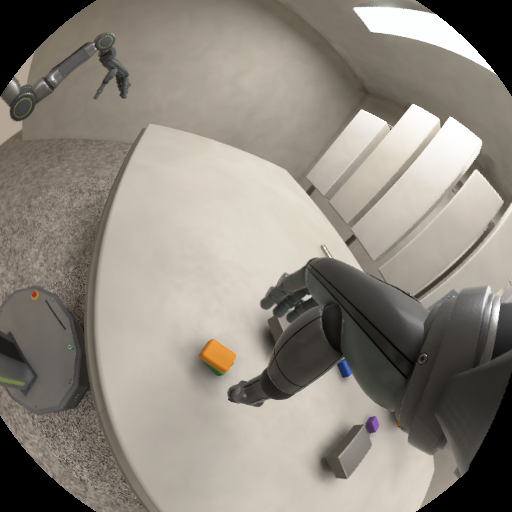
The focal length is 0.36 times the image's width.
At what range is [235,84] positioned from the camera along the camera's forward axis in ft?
5.82

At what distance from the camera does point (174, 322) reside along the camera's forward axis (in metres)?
0.28

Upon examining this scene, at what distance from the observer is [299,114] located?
2461 millimetres

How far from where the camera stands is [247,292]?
0.42 m

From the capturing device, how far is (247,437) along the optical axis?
7.92 inches

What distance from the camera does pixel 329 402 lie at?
31.6cm

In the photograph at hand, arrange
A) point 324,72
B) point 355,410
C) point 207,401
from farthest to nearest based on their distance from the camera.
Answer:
1. point 324,72
2. point 355,410
3. point 207,401

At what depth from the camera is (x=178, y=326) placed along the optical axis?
0.934 feet

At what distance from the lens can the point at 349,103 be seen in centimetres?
236.2

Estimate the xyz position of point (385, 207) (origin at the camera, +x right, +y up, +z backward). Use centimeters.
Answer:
(99.4, 37.2, -111.5)

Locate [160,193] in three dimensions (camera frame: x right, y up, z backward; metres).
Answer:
(-0.284, 0.186, -0.468)

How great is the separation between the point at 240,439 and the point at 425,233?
145.4cm

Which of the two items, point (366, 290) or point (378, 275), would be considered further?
point (378, 275)

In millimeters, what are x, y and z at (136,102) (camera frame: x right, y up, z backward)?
(-1625, 2088, -1449)

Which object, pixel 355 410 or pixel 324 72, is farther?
pixel 324 72

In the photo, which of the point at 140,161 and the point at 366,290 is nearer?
the point at 366,290

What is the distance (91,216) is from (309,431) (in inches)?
69.52

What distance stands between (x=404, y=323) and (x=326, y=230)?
3.410ft

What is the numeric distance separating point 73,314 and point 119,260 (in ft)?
2.91

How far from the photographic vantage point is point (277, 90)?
2001mm

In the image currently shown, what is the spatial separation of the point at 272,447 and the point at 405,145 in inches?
71.85

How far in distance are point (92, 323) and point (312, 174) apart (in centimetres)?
195.6

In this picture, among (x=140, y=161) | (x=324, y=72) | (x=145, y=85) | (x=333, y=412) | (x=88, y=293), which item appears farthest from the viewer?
(x=324, y=72)
